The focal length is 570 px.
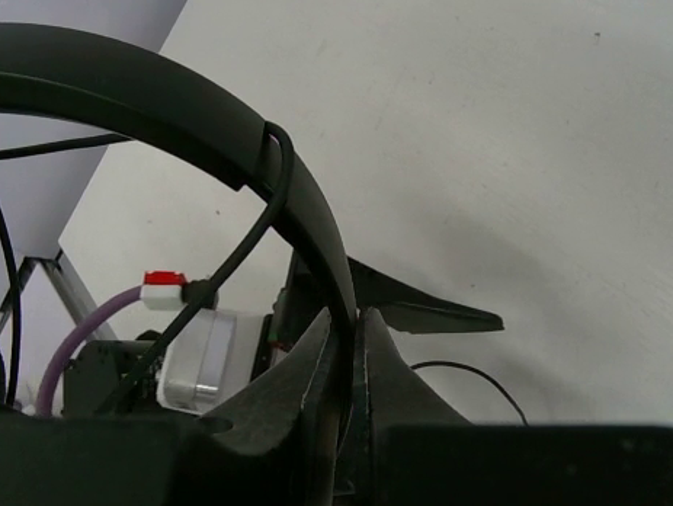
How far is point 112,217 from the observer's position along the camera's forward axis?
756 millimetres

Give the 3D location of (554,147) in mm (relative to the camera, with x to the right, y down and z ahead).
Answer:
(165, -80, 419)

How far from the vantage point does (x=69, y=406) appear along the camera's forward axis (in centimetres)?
33.5

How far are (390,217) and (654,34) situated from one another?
0.245 m

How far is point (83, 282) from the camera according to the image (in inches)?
30.47

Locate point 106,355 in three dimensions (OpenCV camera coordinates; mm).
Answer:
(-124, 56, 316)

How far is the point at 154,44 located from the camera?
78.2cm

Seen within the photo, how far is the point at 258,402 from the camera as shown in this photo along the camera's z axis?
8.6cm

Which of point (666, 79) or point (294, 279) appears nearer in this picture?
point (294, 279)

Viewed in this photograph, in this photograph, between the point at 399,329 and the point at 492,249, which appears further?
the point at 492,249

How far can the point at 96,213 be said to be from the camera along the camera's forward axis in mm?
781

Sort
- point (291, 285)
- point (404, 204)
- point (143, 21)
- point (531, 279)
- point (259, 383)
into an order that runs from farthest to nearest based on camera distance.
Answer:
point (143, 21) → point (404, 204) → point (531, 279) → point (291, 285) → point (259, 383)

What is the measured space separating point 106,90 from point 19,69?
13 millimetres

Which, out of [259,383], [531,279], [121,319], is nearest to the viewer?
[259,383]

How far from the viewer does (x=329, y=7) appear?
0.586 m

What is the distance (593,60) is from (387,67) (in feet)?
0.614

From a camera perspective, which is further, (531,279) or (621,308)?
(531,279)

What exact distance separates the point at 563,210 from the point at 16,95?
0.382 metres

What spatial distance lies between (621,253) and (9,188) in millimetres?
748

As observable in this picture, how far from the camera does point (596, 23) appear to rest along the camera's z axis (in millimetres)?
415

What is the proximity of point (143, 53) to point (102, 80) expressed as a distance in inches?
0.61

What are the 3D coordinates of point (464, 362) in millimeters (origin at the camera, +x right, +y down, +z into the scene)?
(99, 85, 434)

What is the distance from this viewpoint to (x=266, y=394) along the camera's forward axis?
88mm
